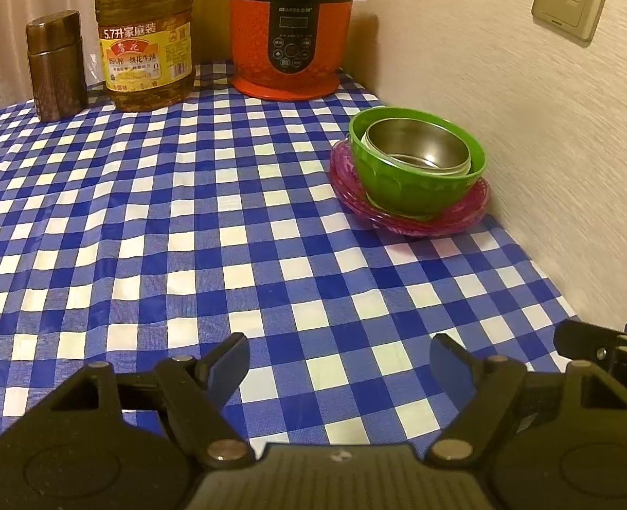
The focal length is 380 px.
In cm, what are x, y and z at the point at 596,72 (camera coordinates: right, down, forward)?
(26.7, -17.5, 26.0)

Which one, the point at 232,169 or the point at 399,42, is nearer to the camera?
the point at 232,169

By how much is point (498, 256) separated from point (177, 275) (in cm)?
33.9

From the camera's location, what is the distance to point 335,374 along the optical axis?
0.946 ft

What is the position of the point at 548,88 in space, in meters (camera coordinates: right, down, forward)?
(0.248, -0.178, 0.324)

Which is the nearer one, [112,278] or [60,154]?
[112,278]

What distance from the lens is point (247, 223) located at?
16.03 inches

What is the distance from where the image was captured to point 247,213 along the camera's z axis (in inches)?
16.47

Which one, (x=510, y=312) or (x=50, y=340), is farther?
(x=510, y=312)

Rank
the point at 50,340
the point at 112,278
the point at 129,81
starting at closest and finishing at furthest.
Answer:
the point at 50,340
the point at 112,278
the point at 129,81

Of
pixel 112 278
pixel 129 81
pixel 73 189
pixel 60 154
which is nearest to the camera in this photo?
pixel 112 278

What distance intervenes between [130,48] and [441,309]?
1.901 ft

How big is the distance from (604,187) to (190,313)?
0.405 meters

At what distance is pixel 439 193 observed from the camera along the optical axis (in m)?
0.344

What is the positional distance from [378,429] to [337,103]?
0.549 m

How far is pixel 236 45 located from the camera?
583mm

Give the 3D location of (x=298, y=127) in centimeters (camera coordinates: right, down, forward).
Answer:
(-2.5, -19.6, 56.7)

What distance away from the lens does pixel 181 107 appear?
603mm

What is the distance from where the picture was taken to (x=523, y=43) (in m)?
0.337

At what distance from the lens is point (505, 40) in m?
0.361

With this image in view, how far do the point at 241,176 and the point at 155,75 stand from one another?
0.272 m

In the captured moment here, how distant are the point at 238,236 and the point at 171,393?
31.8cm

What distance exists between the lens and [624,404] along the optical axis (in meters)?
0.059
